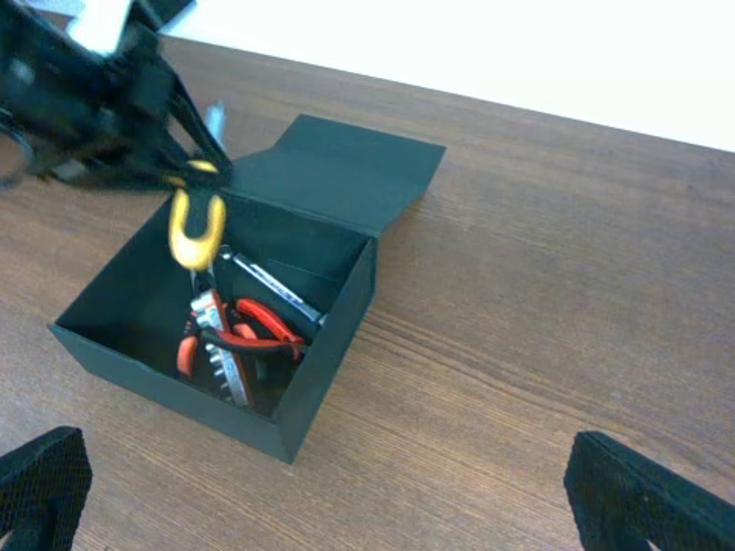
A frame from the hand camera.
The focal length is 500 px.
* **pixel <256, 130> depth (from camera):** 647 millimeters.
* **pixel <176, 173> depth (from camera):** 282 millimeters.
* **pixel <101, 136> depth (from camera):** 232 millimeters.
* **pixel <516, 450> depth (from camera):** 393 millimeters.
